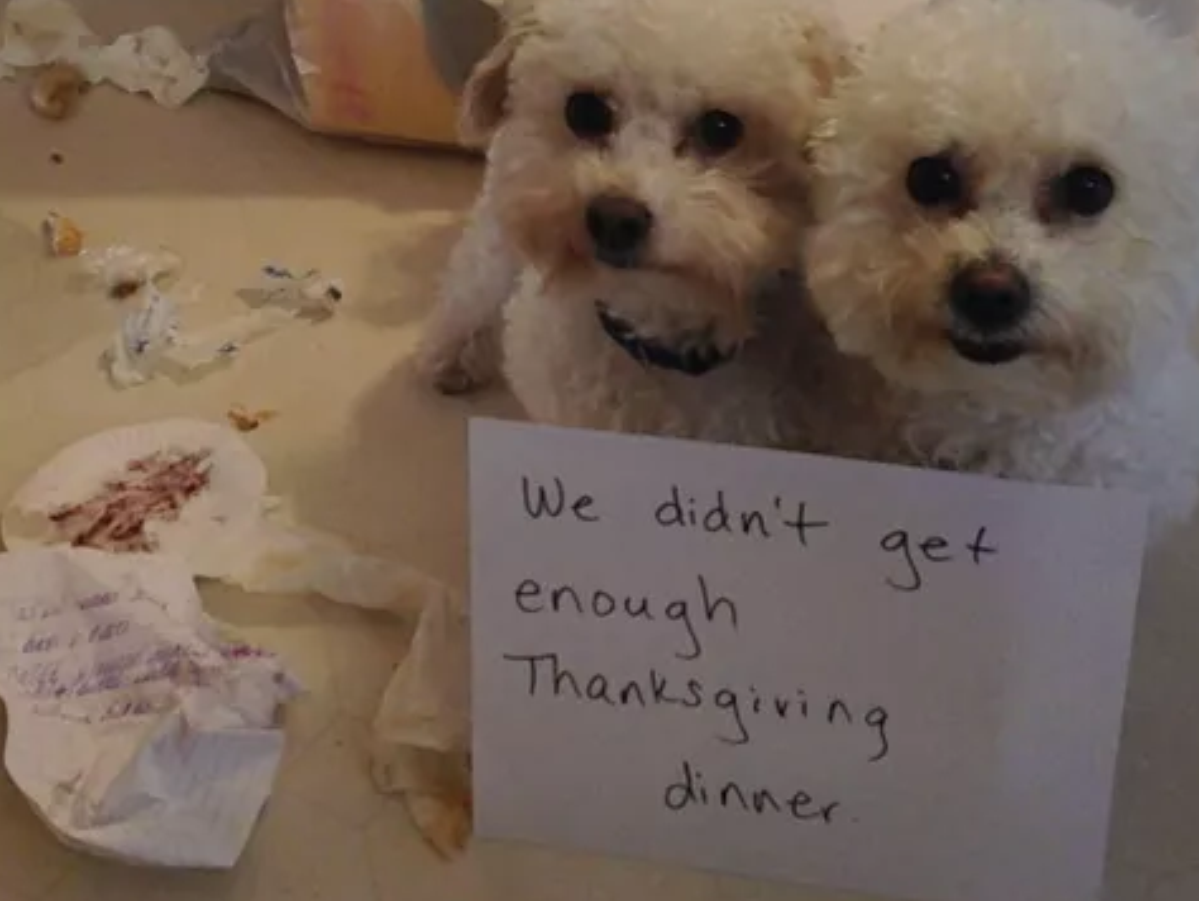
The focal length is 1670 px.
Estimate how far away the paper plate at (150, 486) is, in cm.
93.6
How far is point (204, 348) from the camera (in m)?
1.072
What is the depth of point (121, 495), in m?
0.927
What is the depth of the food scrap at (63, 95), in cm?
135.4
